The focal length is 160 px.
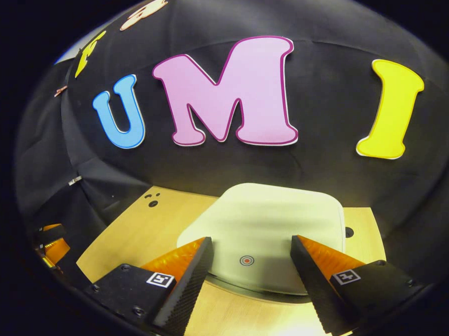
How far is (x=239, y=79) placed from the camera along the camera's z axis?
0.29 meters

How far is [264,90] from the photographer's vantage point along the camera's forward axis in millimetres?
283

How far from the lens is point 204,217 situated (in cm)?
21.1

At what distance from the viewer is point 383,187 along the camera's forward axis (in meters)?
0.30

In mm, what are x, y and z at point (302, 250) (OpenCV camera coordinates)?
(60, 77, 102)

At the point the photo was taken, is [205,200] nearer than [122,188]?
Yes

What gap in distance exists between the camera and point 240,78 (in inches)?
11.19

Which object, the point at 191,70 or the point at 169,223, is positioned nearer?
the point at 191,70

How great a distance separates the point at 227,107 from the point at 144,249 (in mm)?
591

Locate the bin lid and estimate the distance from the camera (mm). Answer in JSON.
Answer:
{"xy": [267, 218], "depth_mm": 189}

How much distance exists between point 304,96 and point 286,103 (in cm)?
4.1

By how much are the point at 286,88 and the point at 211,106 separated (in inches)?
7.00

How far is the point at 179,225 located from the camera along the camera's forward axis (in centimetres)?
56.5

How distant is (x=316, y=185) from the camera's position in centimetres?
41.3

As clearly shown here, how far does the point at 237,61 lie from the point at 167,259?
368 millimetres

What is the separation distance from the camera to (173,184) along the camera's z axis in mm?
718

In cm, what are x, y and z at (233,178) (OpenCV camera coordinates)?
(3.1, 3.6, 51.4)

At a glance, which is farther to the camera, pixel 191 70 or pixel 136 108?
pixel 136 108
